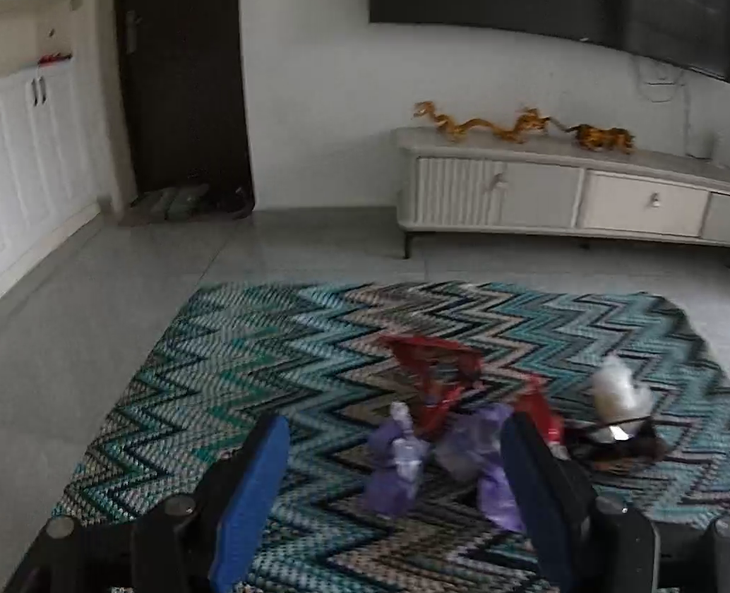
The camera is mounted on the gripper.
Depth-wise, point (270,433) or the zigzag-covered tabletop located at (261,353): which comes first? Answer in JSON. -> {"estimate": "point (270,433)"}
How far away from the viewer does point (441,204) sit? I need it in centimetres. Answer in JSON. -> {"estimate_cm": 141}
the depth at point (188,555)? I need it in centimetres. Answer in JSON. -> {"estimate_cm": 6}
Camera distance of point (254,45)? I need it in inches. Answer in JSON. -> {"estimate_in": 56}
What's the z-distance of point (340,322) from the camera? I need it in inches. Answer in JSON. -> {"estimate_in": 17}
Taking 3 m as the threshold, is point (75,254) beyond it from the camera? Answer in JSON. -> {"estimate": false}
